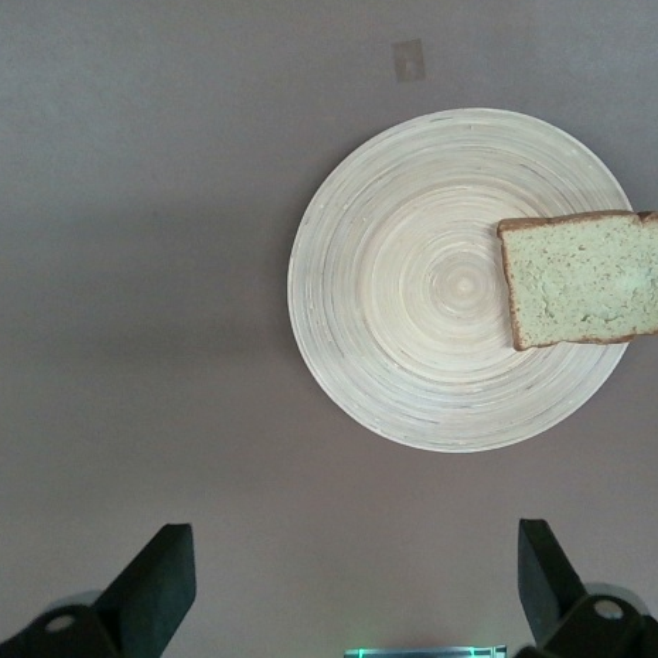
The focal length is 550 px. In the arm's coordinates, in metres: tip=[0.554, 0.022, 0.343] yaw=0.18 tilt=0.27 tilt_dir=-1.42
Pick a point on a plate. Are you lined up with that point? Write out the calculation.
Plate: pixel (399, 293)
Spot straight below the gripper: (383, 261)
Offset right in the picture ≈ 0.014 m
Offset up in the picture ≈ -0.031 m
Picture right, in the arm's axes = (cos(yaw), sin(yaw)) = (cos(0.18), sin(0.18)) = (0.984, 0.179)
Picture up, in the arm's axes = (-sin(yaw), cos(yaw)) = (-0.179, 0.984)
Move = offset right × picture right + offset up × picture up = 0.014 × (0.984, 0.179) + (-0.031) × (-0.179, 0.984) = (0.019, -0.028) m
Target = tip + move = (0.554, 0.022) + (0.019, -0.028) = (0.573, -0.006) m
Distance to move = √(0.019² + (-0.028)²) = 0.034 m
Lined up (within 0.02 m)? 0.034 ≥ 0.02, so no
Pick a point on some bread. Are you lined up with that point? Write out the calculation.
Bread: pixel (595, 276)
Spot straight below the gripper: (383, 261)
Offset right in the picture ≈ 0.174 m
Offset up in the picture ≈ -0.006 m
Picture right, in the arm's axes = (cos(yaw), sin(yaw)) = (cos(0.18), sin(0.18)) = (0.984, 0.179)
Picture up, in the arm's axes = (-sin(yaw), cos(yaw)) = (-0.179, 0.984)
Move = offset right × picture right + offset up × picture up = 0.174 × (0.984, 0.179) + (-0.006) × (-0.179, 0.984) = (0.172, 0.025) m
Target = tip + move = (0.554, 0.022) + (0.172, 0.025) = (0.726, 0.047) m
Distance to move = √(0.172² + 0.025²) = 0.174 m
Lined up (within 0.02 m)? 0.174 ≥ 0.02, so no
